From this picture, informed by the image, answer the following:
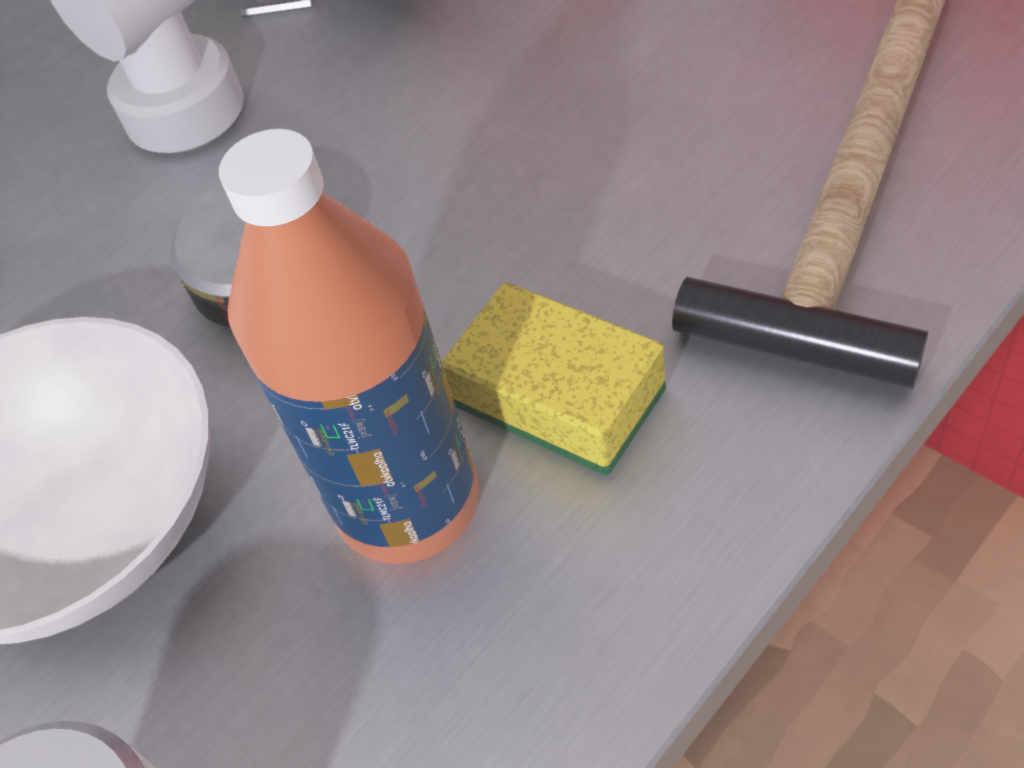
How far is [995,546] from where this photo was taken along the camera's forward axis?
128.0 cm

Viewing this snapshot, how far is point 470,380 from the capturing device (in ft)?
1.725

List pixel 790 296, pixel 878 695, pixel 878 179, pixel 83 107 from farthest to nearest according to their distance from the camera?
pixel 878 695, pixel 83 107, pixel 878 179, pixel 790 296

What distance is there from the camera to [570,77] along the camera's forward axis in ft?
2.250

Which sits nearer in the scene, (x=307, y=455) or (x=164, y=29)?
(x=307, y=455)

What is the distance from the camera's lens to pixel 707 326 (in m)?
0.542

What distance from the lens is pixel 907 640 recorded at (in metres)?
1.233

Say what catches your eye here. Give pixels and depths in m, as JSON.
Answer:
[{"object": "sponge", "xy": [556, 376], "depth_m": 0.517}, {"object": "hammer", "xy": [832, 240], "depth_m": 0.551}]

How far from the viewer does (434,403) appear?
45.1 centimetres

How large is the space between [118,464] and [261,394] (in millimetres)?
74

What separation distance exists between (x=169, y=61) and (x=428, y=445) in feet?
1.080

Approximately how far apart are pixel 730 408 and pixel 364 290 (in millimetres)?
208

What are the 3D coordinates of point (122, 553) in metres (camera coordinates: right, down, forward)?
(-0.175, 0.076, 0.531)

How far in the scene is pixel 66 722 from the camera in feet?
1.224

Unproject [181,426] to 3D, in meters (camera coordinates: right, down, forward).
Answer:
(-0.152, 0.020, 0.545)

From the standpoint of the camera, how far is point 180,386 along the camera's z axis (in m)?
0.539

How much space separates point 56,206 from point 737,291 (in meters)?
0.397

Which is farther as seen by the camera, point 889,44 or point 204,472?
point 889,44
